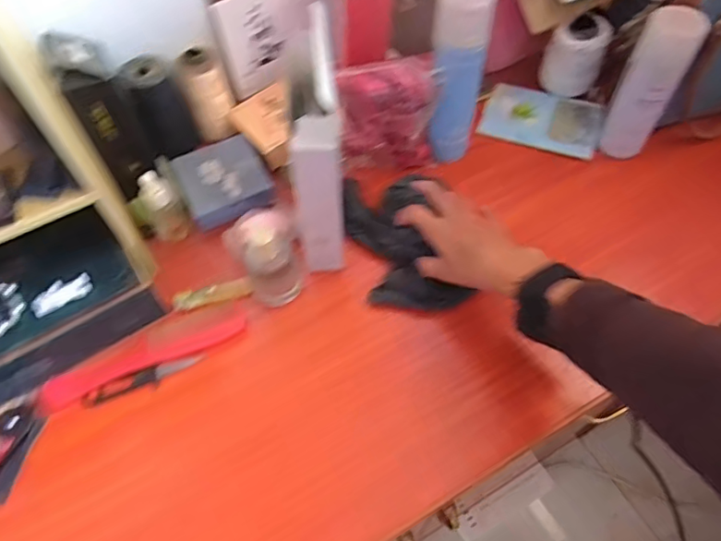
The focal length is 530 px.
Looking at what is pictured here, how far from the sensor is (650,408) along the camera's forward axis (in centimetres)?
34.2

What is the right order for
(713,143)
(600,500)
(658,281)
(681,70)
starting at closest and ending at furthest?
(681,70)
(713,143)
(658,281)
(600,500)

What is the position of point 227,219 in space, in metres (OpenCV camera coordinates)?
(-0.149, -0.057, 0.590)

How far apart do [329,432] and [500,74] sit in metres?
0.53

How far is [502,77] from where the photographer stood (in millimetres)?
733

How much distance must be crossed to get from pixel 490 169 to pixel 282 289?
0.40m

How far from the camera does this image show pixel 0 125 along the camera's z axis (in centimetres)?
46.0

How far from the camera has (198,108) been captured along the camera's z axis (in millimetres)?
640

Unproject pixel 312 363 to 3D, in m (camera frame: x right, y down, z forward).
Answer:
(-0.048, 0.093, 0.528)

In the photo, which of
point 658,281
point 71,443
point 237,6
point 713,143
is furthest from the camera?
point 658,281

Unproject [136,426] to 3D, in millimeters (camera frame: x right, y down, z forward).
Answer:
(-216, 150, 506)

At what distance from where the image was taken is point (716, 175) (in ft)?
2.27

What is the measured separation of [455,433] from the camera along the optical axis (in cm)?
50.4

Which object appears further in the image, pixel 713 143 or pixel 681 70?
pixel 713 143

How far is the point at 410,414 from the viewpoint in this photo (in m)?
0.51

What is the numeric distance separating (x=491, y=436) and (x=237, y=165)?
39.7 centimetres

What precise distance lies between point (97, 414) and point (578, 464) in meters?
1.07

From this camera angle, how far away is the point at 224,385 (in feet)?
1.72

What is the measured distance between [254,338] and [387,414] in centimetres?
15.3

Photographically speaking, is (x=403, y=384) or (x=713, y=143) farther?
(x=713, y=143)

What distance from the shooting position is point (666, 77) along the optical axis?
0.55 m

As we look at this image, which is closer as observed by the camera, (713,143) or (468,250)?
(468,250)

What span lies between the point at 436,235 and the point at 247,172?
236 millimetres
